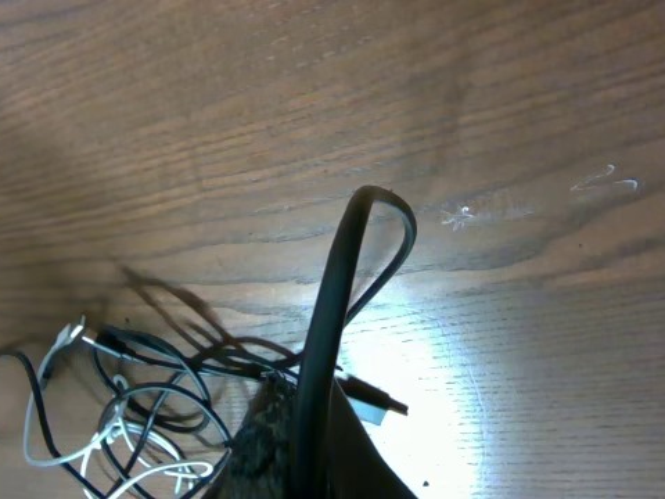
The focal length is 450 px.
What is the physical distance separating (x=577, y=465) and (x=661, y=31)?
213 millimetres

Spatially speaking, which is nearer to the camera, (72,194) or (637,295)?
(637,295)

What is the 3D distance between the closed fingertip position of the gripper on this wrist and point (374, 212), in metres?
0.156

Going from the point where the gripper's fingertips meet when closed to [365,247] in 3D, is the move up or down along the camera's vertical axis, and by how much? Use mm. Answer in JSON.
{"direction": "up", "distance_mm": 36}

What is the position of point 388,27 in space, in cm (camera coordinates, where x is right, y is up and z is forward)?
(2.6, 10.4, 21.2)

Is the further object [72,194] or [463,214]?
[72,194]

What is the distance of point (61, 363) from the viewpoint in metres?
0.316

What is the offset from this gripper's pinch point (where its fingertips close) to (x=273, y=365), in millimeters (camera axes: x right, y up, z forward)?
(-27, -37, 183)

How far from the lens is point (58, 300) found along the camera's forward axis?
0.982ft

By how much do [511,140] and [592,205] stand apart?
4.7cm

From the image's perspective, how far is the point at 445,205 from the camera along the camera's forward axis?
23.0cm

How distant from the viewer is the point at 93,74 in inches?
9.71

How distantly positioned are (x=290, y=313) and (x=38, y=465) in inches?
11.00

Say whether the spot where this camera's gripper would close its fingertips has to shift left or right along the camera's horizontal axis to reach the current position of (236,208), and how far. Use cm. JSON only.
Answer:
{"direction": "left", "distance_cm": 4.5}

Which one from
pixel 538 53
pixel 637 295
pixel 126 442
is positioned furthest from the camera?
pixel 126 442

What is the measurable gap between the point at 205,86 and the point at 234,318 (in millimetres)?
136

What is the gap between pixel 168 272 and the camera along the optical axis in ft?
0.900

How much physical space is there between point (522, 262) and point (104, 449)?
0.317 metres

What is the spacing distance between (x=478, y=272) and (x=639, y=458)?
0.420ft

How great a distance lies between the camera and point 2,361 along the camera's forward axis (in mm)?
330

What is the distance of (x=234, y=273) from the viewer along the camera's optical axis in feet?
0.870

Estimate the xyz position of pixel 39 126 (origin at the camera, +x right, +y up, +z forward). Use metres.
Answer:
(-0.184, 0.077, 0.264)

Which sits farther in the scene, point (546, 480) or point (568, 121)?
point (546, 480)

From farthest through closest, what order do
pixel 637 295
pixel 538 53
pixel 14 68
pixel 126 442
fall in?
1. pixel 126 442
2. pixel 14 68
3. pixel 637 295
4. pixel 538 53

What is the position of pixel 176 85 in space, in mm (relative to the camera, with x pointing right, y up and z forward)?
(-86, 91, 239)

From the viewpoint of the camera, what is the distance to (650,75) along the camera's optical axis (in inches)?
7.84

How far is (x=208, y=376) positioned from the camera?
11.45 inches
